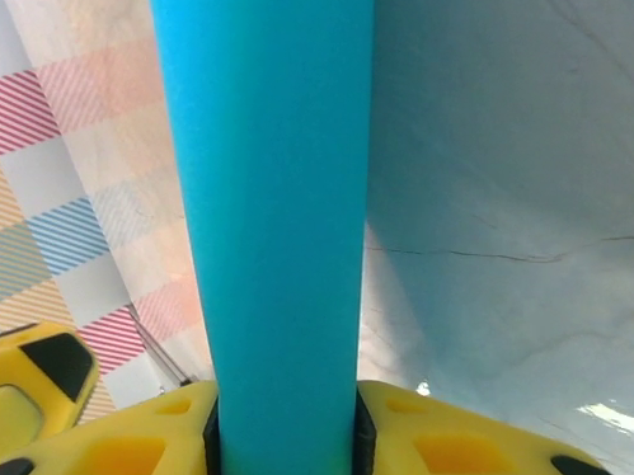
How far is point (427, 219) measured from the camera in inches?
5.47

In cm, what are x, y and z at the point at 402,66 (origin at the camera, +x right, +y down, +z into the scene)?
(2.1, -4.2, 12.2)

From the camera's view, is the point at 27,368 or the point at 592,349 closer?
the point at 592,349

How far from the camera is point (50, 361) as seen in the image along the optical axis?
176 mm

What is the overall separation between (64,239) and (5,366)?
53.3 cm

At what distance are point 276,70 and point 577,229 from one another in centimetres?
8.0

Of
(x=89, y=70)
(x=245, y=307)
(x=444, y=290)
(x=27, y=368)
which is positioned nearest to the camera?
(x=245, y=307)

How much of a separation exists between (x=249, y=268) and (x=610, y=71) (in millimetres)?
71

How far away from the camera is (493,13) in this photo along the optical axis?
3.87 inches

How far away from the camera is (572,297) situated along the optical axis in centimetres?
11.4

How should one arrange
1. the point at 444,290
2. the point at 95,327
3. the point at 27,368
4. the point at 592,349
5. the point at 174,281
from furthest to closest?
the point at 95,327 > the point at 174,281 > the point at 27,368 > the point at 444,290 > the point at 592,349

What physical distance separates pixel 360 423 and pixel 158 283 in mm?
422

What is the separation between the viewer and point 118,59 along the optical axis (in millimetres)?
285

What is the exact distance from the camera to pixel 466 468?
2.82 inches

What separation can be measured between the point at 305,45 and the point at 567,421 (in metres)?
0.122

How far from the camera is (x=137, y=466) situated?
6.9 centimetres

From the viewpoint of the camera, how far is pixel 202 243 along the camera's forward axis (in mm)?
62

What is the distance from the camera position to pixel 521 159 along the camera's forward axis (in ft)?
0.355

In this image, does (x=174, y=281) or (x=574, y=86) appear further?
(x=174, y=281)

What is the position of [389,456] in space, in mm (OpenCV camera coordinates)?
(9, 27, 64)

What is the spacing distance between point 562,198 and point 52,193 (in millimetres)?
663

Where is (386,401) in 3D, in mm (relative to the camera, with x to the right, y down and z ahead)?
(11, 26, 80)

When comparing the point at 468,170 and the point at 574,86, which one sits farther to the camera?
the point at 468,170
